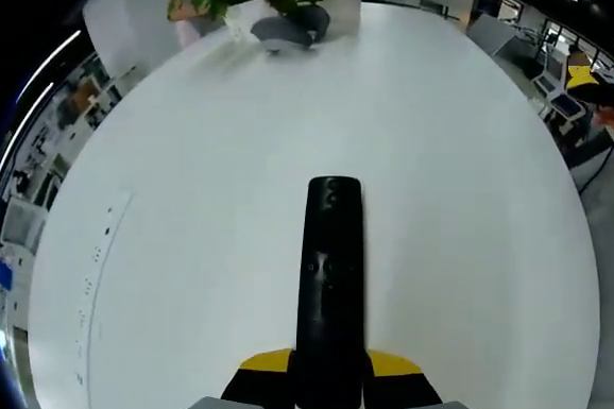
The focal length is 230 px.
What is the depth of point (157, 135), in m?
0.229
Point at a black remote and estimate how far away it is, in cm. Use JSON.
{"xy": [329, 354], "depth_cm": 10.5}
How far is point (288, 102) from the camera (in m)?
0.226
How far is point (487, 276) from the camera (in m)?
0.141
